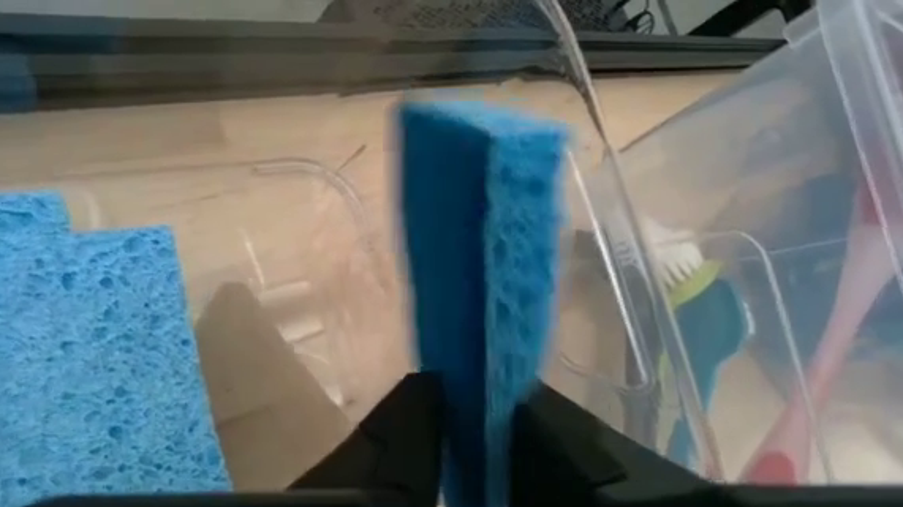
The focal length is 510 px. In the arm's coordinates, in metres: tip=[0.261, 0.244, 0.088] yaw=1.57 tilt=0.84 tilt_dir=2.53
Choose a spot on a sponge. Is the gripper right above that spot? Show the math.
Sponge: at (486, 270)
Where the gripper would land: (309, 408)
Error right in the image ≈ -0.017 m (as if seen from straight overhead; perspective puts the point's pixel right of the landing spot)
Error up in the image ≈ 0.012 m
Image right, in the arm's axes = (cos(yaw), sin(yaw)) = (cos(1.57), sin(1.57)) = (0.001, 1.000)
Image up, in the arm's axes = (-sin(yaw), cos(yaw)) = (-1.000, 0.001)
Move = error right * image right + error up * image up = -0.017 * (0.001, 1.000) + 0.012 * (-1.000, 0.001) = (-0.012, -0.017) m
Goal = tip + move = (0.261, 0.244) + (-0.012, -0.017) = (0.249, 0.227) m
Distance to move = sqrt((-0.012)^2 + (-0.017)^2) = 0.021 m
Lined up (within 0.02 m)? 0.021 >= 0.02, so no
